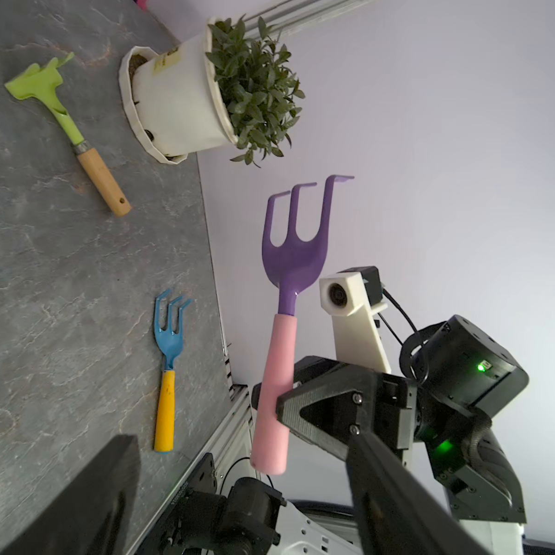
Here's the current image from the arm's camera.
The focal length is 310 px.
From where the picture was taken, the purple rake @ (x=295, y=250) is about 217 millimeters away.
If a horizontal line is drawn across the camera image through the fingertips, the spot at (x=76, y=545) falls below it.
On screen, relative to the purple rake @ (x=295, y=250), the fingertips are lower.
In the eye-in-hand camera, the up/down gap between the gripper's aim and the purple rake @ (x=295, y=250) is 3 millimeters up.
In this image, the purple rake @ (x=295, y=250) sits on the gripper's right.
